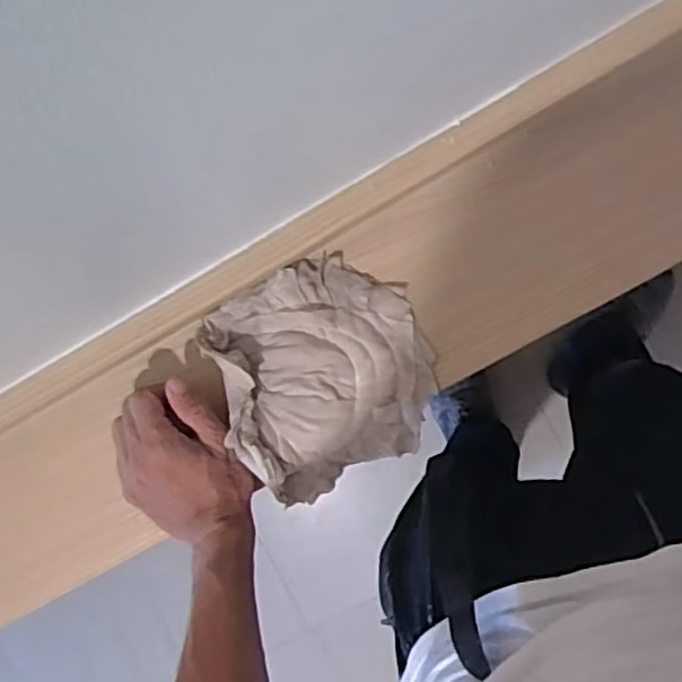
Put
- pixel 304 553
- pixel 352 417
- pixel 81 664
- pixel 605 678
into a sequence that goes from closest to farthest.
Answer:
pixel 605 678
pixel 352 417
pixel 304 553
pixel 81 664

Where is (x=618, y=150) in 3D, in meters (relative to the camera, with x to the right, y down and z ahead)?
(0.206, -0.141, 0.549)

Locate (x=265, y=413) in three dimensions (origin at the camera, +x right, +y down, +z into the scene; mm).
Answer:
(-57, 55, 540)

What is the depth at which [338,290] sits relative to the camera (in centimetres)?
54.3

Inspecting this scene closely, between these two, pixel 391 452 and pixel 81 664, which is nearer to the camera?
pixel 391 452

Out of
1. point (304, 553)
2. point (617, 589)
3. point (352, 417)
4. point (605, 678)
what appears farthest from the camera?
point (304, 553)

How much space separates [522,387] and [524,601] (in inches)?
32.63

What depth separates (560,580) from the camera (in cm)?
49.0

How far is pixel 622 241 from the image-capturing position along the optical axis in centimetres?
55.7

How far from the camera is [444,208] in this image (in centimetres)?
54.4

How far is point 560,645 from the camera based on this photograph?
1.361 ft

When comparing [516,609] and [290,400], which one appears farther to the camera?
[290,400]

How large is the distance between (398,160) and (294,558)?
106.3cm

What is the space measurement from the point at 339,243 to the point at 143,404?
0.189 m

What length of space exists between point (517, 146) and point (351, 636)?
3.802 feet

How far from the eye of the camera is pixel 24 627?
138.6 cm

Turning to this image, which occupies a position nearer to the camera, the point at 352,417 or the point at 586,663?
the point at 586,663

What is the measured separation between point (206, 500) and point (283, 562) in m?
0.909

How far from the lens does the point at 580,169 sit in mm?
551

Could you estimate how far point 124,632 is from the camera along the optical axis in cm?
161.8

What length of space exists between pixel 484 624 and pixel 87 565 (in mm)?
548

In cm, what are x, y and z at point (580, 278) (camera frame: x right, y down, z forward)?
(18.3, -4.7, 55.9)

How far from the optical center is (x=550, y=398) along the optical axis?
1.366 meters
